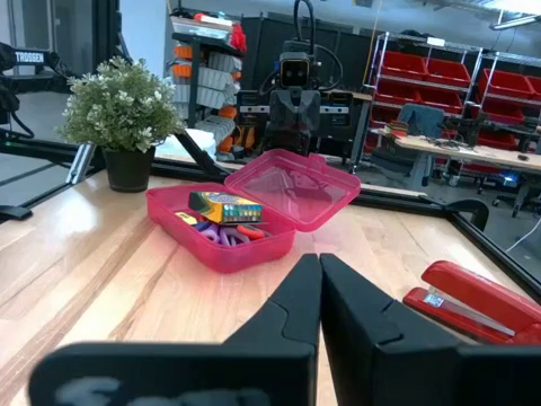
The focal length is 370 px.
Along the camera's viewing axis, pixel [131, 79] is 561mm out.
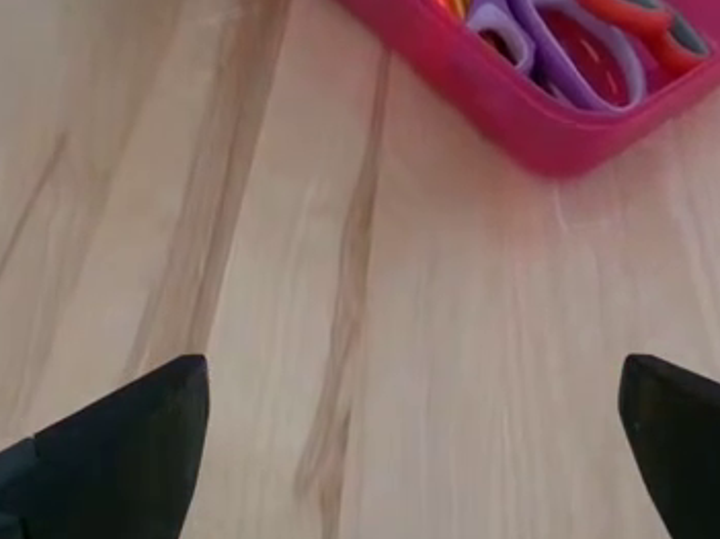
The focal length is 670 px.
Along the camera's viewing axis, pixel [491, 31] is 269mm out.
